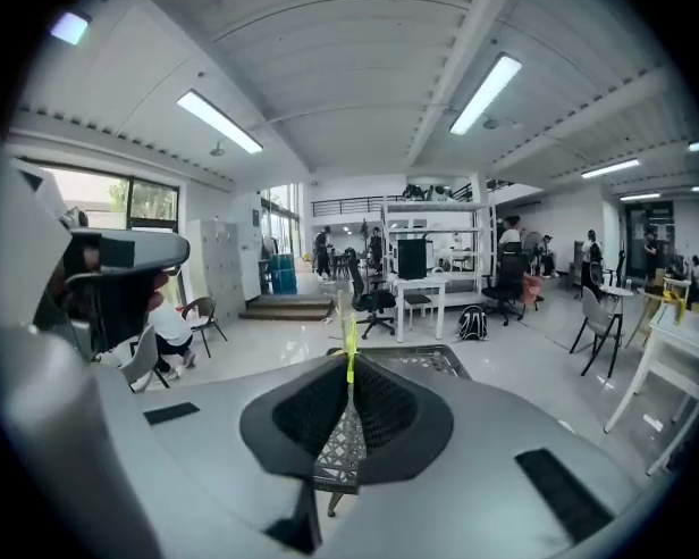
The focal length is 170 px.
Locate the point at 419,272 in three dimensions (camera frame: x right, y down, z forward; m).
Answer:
(0.793, -0.080, 1.855)

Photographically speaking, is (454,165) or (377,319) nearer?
(377,319)

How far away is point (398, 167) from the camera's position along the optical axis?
8.893 feet

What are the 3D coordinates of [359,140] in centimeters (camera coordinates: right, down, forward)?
(13.4, -207.4, 210.6)

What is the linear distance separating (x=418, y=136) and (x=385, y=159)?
0.89 meters

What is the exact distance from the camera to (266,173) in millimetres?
2838

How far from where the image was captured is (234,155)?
6.577 ft

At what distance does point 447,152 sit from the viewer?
89.93 inches

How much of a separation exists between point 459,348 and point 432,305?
0.66 metres

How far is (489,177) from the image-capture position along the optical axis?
8.528 ft

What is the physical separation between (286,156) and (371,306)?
2735 mm

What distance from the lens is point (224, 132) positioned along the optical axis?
113.7 centimetres

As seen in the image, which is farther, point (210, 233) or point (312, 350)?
point (210, 233)

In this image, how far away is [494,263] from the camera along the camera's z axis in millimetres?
2331

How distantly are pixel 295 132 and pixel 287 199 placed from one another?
3192 mm

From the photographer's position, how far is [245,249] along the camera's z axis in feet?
10.15

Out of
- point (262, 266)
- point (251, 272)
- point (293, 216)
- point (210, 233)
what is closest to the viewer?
point (210, 233)
